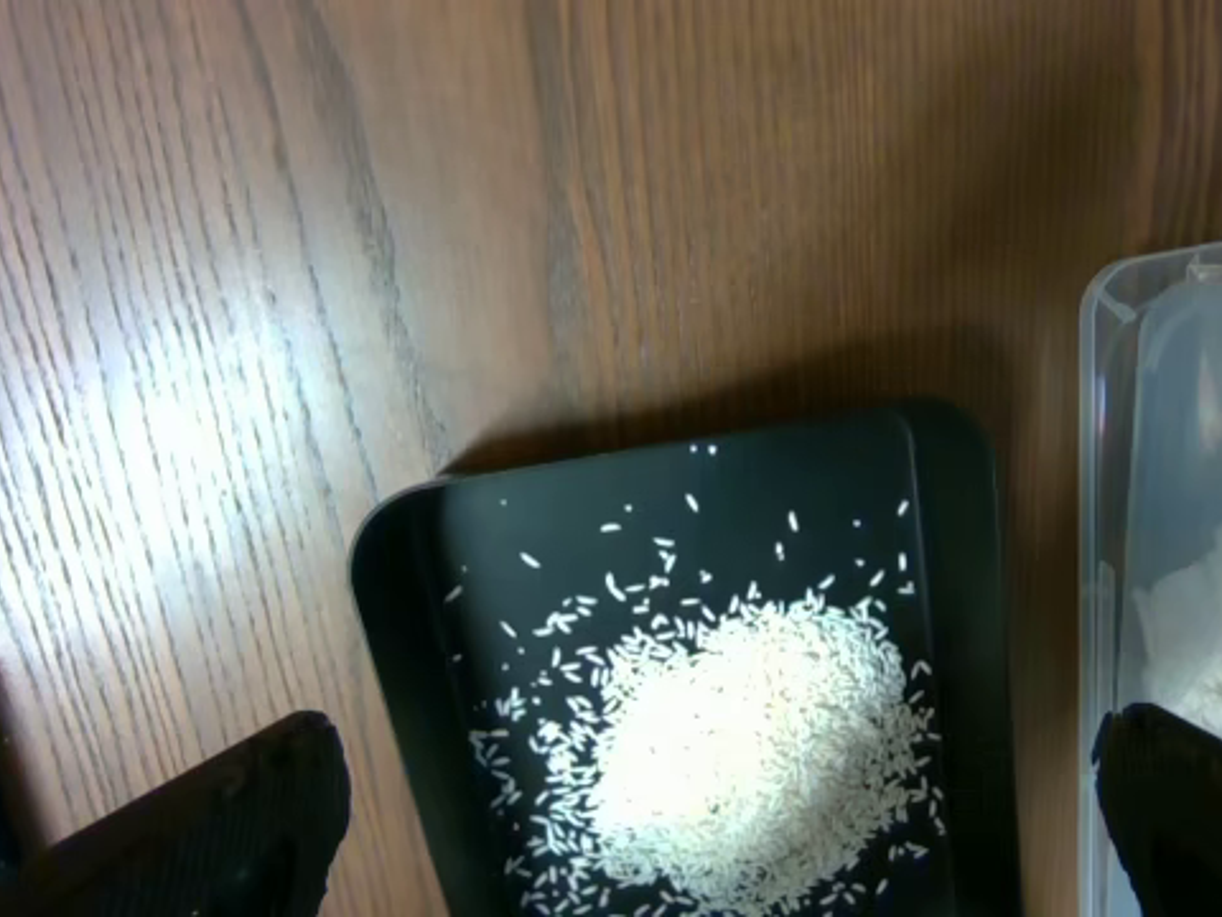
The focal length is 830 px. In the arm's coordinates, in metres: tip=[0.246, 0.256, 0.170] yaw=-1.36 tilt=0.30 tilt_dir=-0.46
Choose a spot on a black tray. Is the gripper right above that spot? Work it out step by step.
Black tray: pixel (831, 472)
Going straight down, the gripper lands at: (611, 439)
Error right in the image ≈ 0.073 m
Error up in the image ≈ -0.012 m
Image right, in the arm's axes = (cos(yaw), sin(yaw)) = (cos(-1.36), sin(-1.36)) = (0.209, -0.978)
Image up, in the arm's axes = (-sin(yaw), cos(yaw)) = (0.978, 0.209)
Move = error right × image right + error up × image up = 0.073 × (0.209, -0.978) + (-0.012) × (0.978, 0.209) = (0.004, -0.074) m
Target = tip + move = (0.246, 0.256) + (0.004, -0.074) = (0.250, 0.182) m
Distance to move = √(0.004² + (-0.074)²) = 0.074 m
Lined up (within 0.02 m)? 0.074 ≥ 0.02, so no
